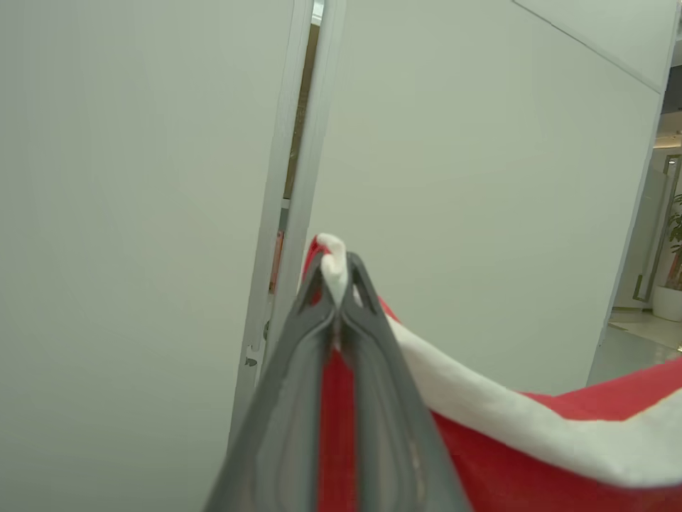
**Question:** camera to point (x=165, y=164) distance pls
Report lengths in m. Return JSON.
**Answer:** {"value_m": 0.483}

**Question:** Depth check: which is nearer the camera, point (x=143, y=276) or point (x=261, y=275)? Return JSON.
**Answer:** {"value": "point (x=143, y=276)"}

**Question:** Q: distance between point (x=91, y=416) and point (x=102, y=369)? Report lengths in m. Return JSON.
**Answer:** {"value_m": 0.078}

**Question:** closest to cam between point (x=102, y=369) and point (x=447, y=203)? Return JSON.
**Answer:** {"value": "point (x=102, y=369)"}

**Question:** How far is point (x=97, y=432) from where the picture was taken? Report lengths in m. Return JSON.
**Answer:** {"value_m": 0.512}

**Question:** How far does the camera sit from point (x=91, y=416)? Report lengths in m. Return JSON.
**Answer:** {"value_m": 0.505}

**Question:** Estimate the distance that separates point (x=447, y=203) and point (x=97, y=432). Report lengths in m. Return JSON.
**Answer:** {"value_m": 0.734}

